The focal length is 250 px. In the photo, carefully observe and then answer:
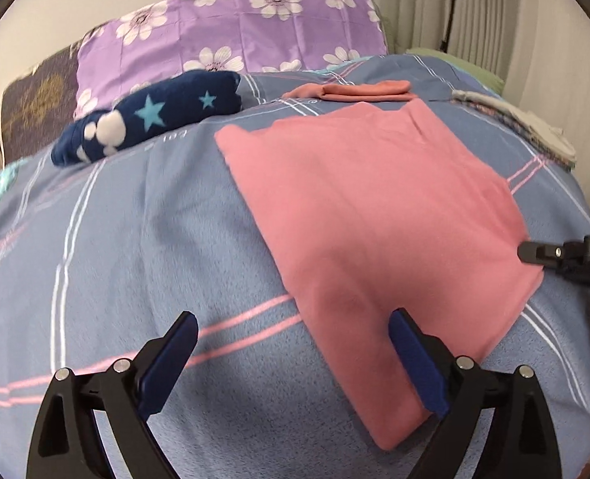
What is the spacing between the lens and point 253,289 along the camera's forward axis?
5.36 inches

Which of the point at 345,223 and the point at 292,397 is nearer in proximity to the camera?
the point at 292,397

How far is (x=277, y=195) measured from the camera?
0.532 ft

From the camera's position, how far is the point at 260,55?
79.2 centimetres

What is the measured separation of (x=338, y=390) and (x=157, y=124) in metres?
0.402

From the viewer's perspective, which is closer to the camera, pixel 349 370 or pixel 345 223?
pixel 349 370

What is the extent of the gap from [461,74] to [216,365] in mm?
1058

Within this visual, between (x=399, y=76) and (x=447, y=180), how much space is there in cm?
64.6

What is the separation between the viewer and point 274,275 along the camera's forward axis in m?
0.141

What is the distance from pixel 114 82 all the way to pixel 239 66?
50.8cm

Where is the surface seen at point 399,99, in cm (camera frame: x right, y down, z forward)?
(18.0, -24.3, 35.2)

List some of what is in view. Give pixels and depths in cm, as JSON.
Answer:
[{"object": "folded salmon garment", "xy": [363, 90], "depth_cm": 34.4}, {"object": "purple flowered pillow", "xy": [234, 34], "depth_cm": 72.9}, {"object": "folded navy star-print garment", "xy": [149, 117], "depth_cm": 30.1}, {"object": "blue plaid bedspread", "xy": [137, 244], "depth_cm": 16.0}, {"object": "pink garment", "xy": [379, 232], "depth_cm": 14.7}]

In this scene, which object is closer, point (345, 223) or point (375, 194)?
point (345, 223)

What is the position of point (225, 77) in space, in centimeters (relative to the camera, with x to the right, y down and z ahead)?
(-10.3, -24.3, 30.5)

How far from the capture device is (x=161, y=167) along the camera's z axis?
9.04 inches

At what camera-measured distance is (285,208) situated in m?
0.154

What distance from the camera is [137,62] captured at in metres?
0.633

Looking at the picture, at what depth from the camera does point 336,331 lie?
0.352 feet
